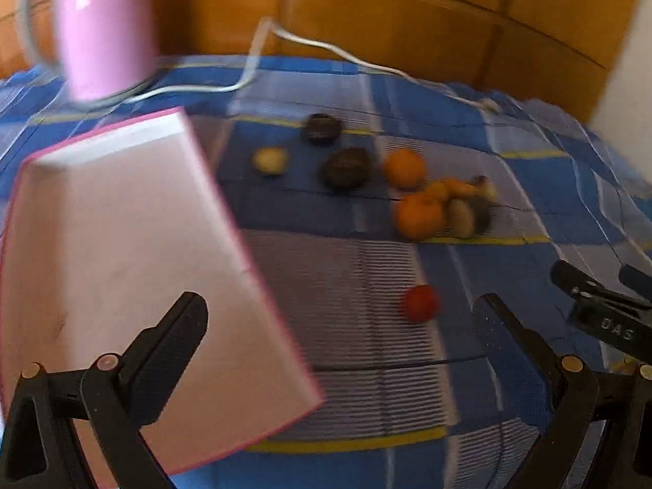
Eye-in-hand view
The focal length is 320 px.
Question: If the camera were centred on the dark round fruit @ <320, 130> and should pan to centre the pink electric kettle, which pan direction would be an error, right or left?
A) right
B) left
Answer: A) right

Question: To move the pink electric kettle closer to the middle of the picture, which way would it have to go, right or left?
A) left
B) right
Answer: B) right

